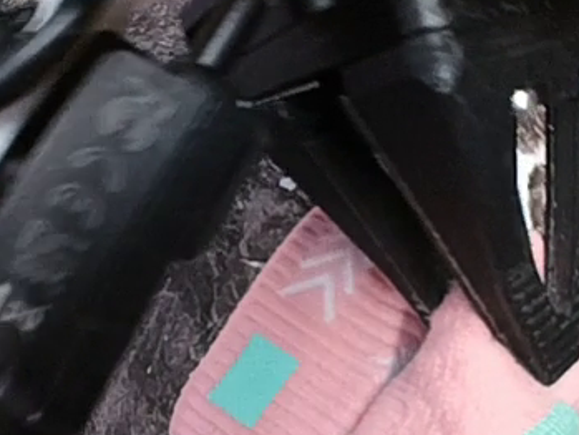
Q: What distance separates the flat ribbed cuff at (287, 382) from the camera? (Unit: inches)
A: 5.4in
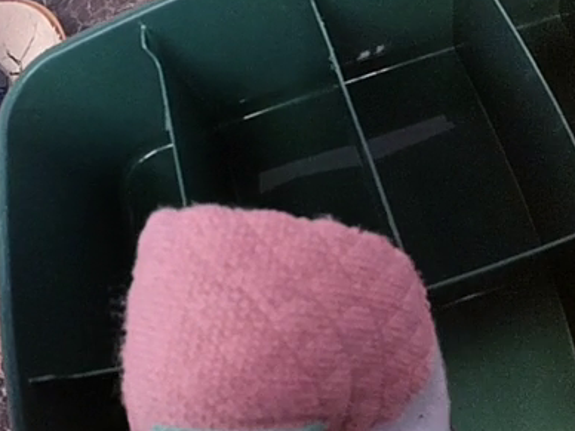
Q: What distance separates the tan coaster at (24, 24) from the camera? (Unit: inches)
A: 10.8in
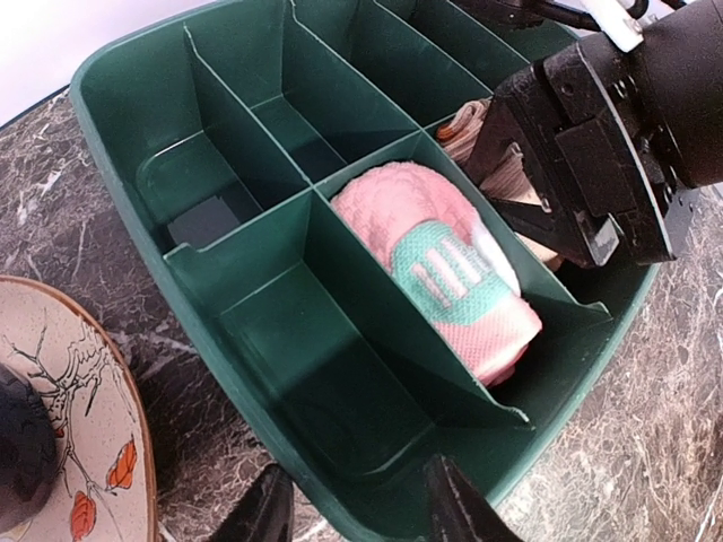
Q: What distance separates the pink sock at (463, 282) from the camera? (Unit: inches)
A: 5.4in
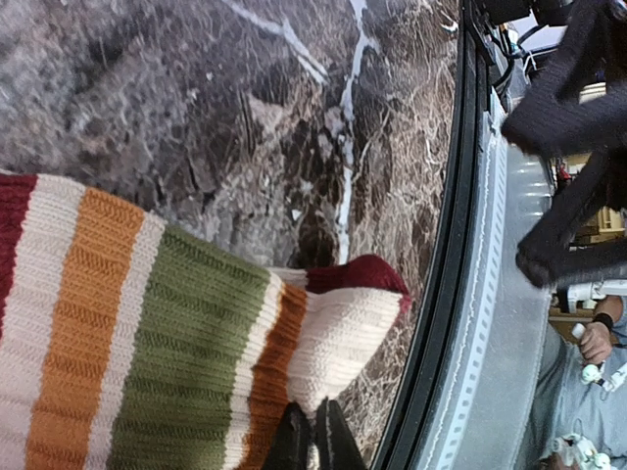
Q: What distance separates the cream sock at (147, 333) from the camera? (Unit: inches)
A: 2.8in
